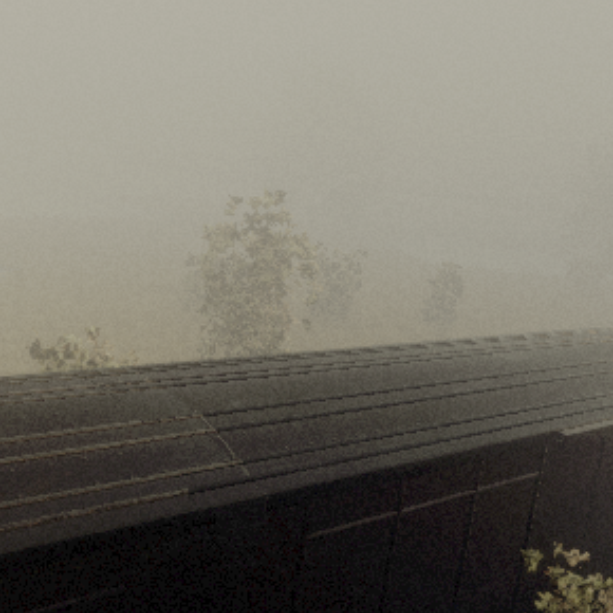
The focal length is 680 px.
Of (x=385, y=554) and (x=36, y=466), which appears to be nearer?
(x=36, y=466)

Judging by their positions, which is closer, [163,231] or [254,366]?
[254,366]

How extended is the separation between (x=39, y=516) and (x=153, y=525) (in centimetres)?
94

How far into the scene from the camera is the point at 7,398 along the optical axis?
717 centimetres

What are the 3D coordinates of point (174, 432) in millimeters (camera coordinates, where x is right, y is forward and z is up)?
(-1382, 7105, -1260)

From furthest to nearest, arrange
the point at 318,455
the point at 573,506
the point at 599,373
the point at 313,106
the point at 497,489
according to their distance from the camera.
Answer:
the point at 313,106 > the point at 599,373 > the point at 573,506 > the point at 497,489 > the point at 318,455

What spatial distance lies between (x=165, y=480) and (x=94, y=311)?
81.6 ft

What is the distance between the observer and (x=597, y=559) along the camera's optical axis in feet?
37.1

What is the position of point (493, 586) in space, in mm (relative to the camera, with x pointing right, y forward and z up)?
(2398, 9674, -3583)

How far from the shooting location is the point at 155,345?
87.9ft

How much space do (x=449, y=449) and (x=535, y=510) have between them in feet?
7.60

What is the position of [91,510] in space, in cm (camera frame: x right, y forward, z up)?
(-180, 574, -166)

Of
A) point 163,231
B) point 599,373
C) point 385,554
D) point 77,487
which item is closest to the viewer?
point 77,487

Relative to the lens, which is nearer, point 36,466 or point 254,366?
point 36,466

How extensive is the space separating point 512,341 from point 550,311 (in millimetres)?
33999

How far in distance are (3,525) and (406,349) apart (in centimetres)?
780

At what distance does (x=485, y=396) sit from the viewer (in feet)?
32.7

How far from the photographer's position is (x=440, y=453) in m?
8.21
